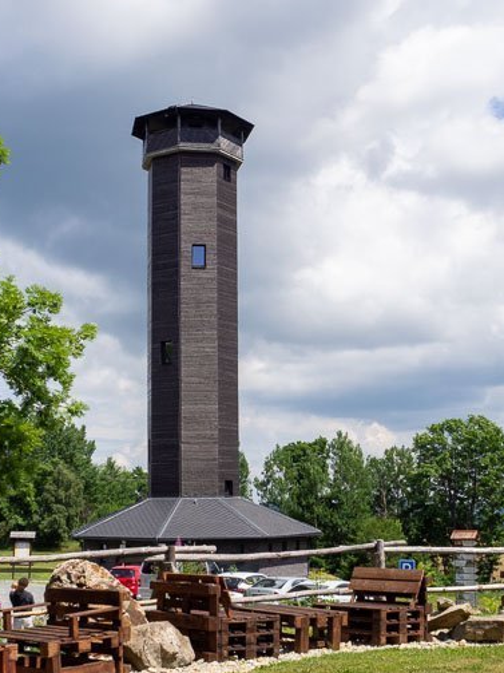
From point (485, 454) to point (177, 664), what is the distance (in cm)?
6735

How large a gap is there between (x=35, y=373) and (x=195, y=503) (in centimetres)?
1645

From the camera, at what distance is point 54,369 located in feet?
85.3

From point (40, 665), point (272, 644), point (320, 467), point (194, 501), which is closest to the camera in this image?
point (40, 665)

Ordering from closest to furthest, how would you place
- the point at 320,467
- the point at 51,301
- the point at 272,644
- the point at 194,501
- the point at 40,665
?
the point at 40,665 < the point at 272,644 < the point at 51,301 < the point at 194,501 < the point at 320,467

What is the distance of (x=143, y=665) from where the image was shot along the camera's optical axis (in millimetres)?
12279

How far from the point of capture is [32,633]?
1161 cm

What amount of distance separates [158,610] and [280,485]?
63.0m

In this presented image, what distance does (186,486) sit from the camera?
40976 mm

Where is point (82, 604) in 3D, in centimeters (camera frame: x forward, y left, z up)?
(1251, 239, -377)

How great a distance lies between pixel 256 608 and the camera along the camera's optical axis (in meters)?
14.8

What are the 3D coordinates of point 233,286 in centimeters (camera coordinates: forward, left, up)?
(4291, 89, 234)

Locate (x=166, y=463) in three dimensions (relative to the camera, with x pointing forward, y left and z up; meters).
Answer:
(41.72, 4.00, -5.94)

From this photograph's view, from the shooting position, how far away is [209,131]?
43.1m

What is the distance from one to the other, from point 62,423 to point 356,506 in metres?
48.9

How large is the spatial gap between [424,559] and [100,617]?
41233 millimetres

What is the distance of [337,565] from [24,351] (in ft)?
121

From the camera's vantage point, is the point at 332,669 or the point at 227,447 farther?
the point at 227,447

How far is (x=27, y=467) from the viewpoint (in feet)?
86.5

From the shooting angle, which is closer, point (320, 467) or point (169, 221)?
point (169, 221)

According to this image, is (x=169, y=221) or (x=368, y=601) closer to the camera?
(x=368, y=601)

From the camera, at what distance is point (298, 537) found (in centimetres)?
4107

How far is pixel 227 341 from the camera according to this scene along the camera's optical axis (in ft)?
139
